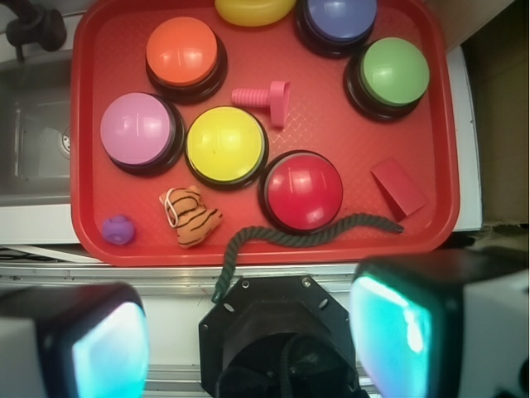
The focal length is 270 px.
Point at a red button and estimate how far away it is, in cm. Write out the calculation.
Pixel: (304, 189)
Edges: (301, 151), (301, 233)
Size in pixels = 233 - 151 = 82 px
Real size ~ 8.0 cm
Depth = focal length * real size / size in pixels = 270 * 8.0 / 82 = 26.3 cm
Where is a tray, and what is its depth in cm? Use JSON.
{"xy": [87, 124], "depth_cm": 29.4}
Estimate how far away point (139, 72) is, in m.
0.298
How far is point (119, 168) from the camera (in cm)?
29.0
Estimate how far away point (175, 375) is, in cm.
29.4
